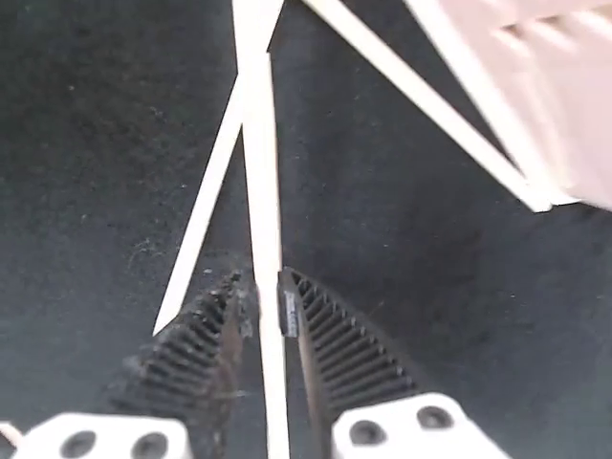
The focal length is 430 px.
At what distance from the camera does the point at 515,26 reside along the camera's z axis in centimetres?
12.2

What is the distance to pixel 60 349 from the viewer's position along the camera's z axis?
152 millimetres

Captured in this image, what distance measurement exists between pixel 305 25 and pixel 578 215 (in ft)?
0.445

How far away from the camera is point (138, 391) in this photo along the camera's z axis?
0.277 feet

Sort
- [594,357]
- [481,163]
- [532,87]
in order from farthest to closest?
[594,357] > [481,163] > [532,87]

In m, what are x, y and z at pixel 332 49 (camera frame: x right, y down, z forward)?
(0.010, -0.057, 0.142)

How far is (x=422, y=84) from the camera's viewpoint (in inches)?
5.99

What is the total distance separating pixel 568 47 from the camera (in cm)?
11.1

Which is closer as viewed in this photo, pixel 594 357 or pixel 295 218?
pixel 295 218

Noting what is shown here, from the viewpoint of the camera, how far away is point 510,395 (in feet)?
0.659

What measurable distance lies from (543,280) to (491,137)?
0.070 m

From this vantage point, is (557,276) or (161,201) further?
(557,276)

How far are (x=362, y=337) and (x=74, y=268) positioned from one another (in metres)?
0.100

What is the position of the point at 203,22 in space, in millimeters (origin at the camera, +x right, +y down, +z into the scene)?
(-30, -61, 133)

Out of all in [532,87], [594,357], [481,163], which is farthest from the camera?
[594,357]

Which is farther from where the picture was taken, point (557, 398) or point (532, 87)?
point (557, 398)

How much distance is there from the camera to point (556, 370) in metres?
0.202

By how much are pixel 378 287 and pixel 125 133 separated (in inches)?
4.19

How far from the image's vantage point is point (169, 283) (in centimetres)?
15.3

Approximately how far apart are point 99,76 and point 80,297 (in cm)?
7.3

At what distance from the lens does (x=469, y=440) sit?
0.072 m

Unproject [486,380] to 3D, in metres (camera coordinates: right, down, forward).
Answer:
(0.083, 0.070, 0.195)

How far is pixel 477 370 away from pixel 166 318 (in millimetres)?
135
